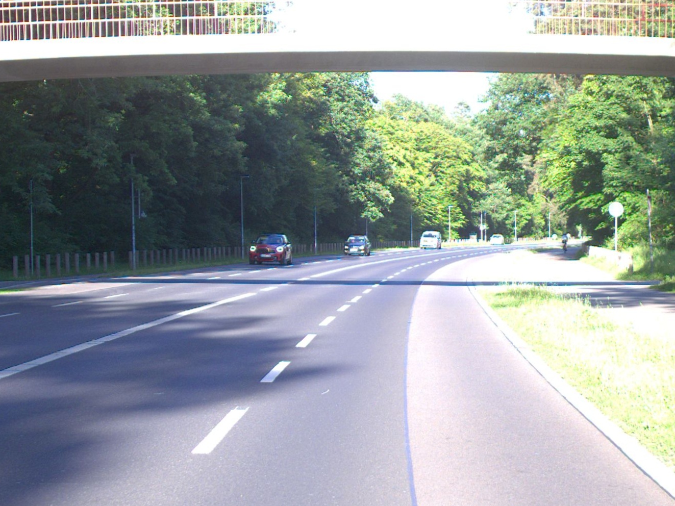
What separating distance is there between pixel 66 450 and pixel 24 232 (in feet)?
199

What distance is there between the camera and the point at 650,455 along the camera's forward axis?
12473 millimetres

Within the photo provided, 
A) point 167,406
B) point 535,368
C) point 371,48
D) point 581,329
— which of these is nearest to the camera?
point 167,406

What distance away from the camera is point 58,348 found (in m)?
23.1

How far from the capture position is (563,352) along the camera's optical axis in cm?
2287

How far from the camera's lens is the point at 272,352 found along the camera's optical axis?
22.8 meters

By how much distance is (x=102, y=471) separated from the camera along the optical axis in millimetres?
11385

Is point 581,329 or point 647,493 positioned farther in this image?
point 581,329

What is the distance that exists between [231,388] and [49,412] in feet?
9.50

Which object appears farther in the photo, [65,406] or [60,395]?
[60,395]

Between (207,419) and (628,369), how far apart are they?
20.7 ft

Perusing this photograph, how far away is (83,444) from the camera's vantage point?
12.8m

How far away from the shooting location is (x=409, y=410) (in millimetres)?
15470

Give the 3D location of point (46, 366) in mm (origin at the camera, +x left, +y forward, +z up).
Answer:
(3327, 20125, -1290)

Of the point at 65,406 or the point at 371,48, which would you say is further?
the point at 371,48

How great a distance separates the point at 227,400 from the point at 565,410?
3135 mm

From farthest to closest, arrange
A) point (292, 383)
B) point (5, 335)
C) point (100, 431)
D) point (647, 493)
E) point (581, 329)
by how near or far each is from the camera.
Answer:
point (581, 329), point (5, 335), point (292, 383), point (100, 431), point (647, 493)

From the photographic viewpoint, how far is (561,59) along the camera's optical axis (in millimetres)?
39604

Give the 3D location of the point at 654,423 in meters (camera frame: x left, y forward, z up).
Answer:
(-2.61, 14.33, -1.40)

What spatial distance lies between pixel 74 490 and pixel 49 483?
0.25 metres

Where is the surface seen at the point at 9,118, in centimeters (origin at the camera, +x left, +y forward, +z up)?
(1162, 6245, 473)

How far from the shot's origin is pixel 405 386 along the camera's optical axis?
17817 millimetres

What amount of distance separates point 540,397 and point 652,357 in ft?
13.0
